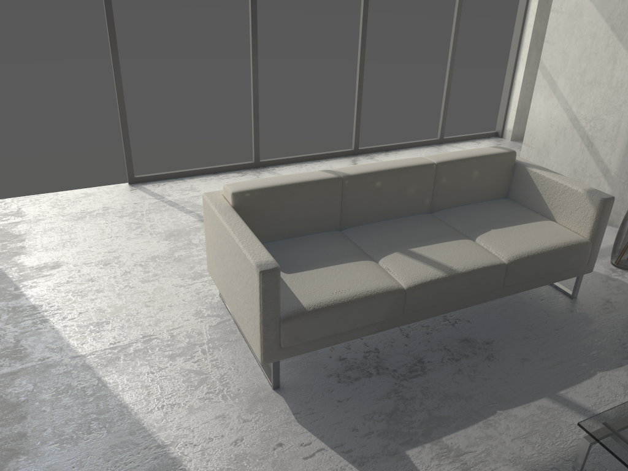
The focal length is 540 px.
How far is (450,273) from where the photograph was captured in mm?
2427

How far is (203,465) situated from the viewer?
1.92 metres

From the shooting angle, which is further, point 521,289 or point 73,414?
point 521,289

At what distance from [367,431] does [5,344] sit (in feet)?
5.51

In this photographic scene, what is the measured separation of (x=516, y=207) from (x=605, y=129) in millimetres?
1207

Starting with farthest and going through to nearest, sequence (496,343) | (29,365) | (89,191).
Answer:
1. (89,191)
2. (496,343)
3. (29,365)

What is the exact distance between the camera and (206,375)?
2334 mm

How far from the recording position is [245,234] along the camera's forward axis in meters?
2.22

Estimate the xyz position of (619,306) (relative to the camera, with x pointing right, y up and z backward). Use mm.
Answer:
(1626, -380, -2893)

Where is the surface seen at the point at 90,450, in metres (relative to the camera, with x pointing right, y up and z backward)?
(-0.81, -0.78, -1.96)

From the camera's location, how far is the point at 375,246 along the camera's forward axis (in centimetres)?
263

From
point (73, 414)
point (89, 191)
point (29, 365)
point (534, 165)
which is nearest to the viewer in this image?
point (73, 414)

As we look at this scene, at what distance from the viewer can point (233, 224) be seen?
2.31 m

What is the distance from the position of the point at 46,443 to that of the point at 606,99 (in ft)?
12.5

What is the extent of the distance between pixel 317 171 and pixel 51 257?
1.68 metres

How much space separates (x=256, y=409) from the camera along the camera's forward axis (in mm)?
2163

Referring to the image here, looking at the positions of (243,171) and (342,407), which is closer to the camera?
(342,407)

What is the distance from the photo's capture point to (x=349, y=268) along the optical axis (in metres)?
2.42

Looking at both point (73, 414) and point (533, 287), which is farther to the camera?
point (533, 287)

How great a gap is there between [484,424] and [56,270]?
2.37m

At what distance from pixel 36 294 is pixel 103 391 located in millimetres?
914

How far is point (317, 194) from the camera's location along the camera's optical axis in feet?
8.66

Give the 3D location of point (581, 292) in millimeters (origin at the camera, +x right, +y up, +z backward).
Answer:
(1479, -314, -3011)
